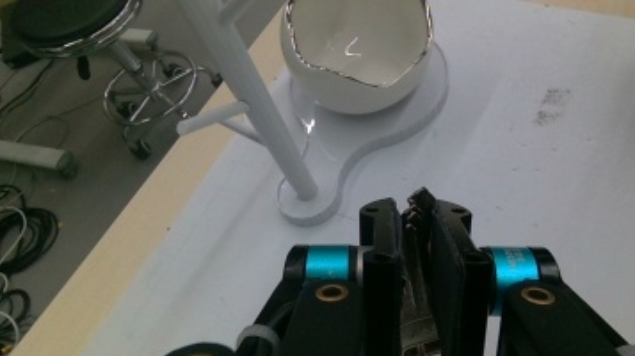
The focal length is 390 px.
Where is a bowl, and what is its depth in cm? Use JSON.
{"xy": [354, 41], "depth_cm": 38.2}
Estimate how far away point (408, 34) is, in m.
0.358
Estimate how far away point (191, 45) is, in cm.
154.4
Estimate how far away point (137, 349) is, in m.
0.319
